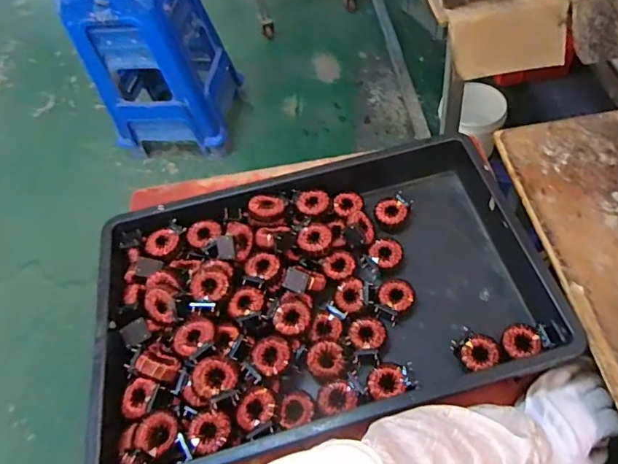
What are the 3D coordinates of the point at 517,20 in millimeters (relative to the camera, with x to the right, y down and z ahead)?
(401, -406, 855)

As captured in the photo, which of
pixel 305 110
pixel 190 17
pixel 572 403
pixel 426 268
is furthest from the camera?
pixel 305 110

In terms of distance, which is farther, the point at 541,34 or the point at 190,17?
the point at 190,17

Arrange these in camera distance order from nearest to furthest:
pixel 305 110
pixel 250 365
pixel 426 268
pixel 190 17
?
pixel 250 365
pixel 426 268
pixel 190 17
pixel 305 110

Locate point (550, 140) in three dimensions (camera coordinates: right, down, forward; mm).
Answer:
(362, -137, 666)

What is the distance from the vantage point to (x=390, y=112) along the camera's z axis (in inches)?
69.35

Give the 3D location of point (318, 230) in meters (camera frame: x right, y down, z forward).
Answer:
(0.015, -0.003, 0.676)

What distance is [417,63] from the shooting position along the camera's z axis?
1.907 meters

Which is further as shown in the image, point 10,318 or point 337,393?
point 10,318

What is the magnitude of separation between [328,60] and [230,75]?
435 mm

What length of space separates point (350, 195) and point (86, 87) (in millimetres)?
1709

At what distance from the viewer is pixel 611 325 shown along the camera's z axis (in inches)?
19.91

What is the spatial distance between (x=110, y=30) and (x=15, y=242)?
2.643ft

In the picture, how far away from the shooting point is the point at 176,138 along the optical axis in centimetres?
171.9

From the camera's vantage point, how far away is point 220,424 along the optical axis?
21.32 inches

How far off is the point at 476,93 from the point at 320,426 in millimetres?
1228

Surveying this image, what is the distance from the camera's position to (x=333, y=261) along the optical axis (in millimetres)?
675

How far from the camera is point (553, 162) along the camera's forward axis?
644mm

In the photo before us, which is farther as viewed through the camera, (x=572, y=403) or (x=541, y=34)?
(x=541, y=34)

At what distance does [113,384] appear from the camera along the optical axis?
22.95 inches

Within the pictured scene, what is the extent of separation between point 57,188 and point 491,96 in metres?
1.526

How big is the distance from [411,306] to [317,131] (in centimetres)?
124.0

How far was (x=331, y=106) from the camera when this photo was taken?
1.800 metres
